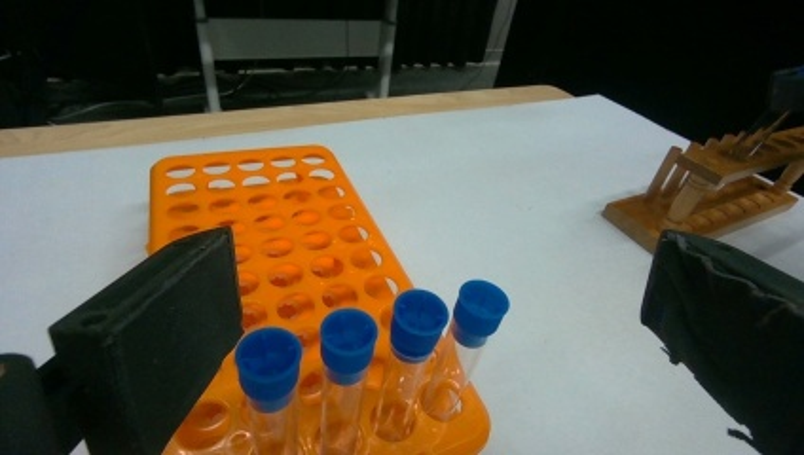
Camera distance of the blue-capped test tube near (480,306)? Answer in centimetres. No need to be exact. Around 13 cm
Please determine how far apart the blue cap near (347,327) and the orange rack near (319,266) are. Answer in centimetres. No need to be exact. Around 12 cm
Please estimate the real-world length of the blue cap near (347,327), taking its longest visible dimension. Answer in centimetres. No need to be exact. Around 2 cm
